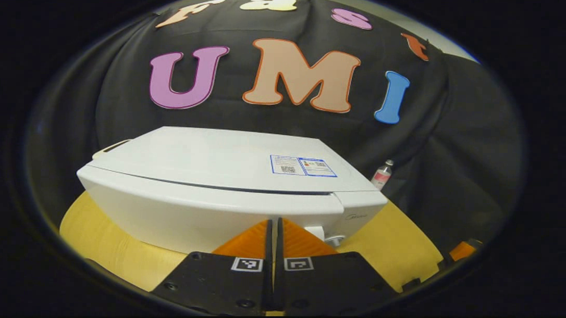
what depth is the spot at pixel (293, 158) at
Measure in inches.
9.8 in

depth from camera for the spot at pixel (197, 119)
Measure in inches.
19.0 in

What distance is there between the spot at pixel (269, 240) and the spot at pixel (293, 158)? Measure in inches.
6.4 in

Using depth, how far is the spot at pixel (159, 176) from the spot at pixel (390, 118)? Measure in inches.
27.5 in

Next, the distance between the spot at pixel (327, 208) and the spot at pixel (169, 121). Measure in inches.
22.8 in

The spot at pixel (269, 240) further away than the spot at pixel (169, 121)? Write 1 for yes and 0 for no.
0

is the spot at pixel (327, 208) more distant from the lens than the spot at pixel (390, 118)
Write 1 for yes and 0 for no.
0

